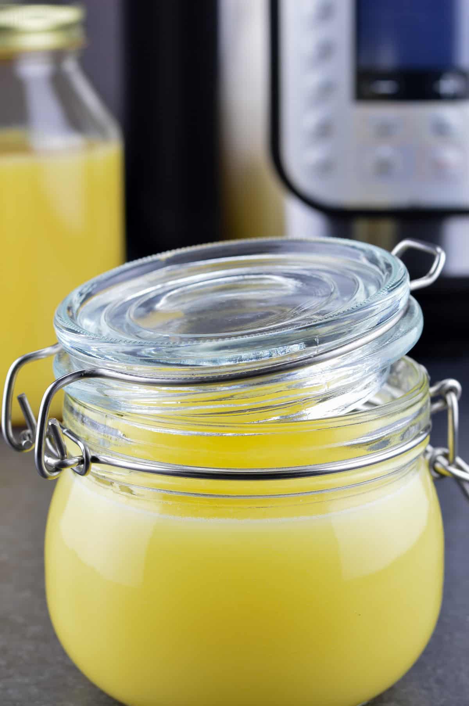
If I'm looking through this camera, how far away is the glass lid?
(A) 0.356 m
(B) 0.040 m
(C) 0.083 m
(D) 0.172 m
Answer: (A)
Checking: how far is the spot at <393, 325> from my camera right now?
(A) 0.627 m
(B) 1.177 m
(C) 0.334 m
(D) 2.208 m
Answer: (C)
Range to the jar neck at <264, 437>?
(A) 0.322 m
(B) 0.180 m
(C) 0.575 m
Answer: (A)
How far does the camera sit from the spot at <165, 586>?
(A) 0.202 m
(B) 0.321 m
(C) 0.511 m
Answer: (B)
